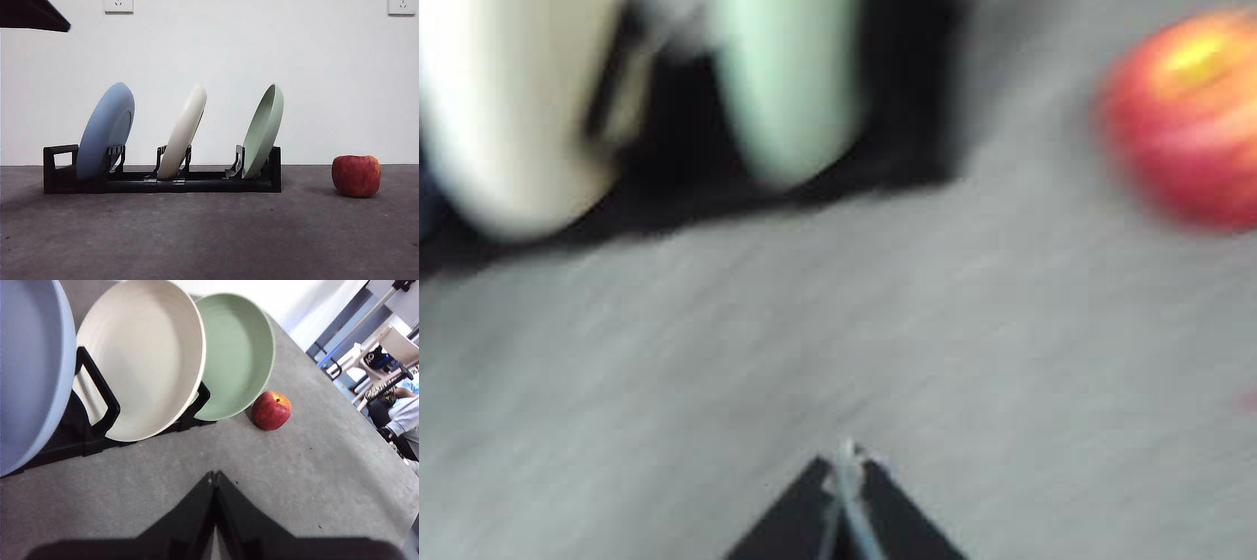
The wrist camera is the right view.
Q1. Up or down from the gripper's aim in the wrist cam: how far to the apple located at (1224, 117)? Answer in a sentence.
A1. Aligning the fingers with the apple located at (1224, 117), as seen in the wrist camera, takes a vertical move of 0.002 meters up.

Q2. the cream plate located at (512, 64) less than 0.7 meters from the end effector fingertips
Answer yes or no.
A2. yes

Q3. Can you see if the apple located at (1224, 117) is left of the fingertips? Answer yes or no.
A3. no

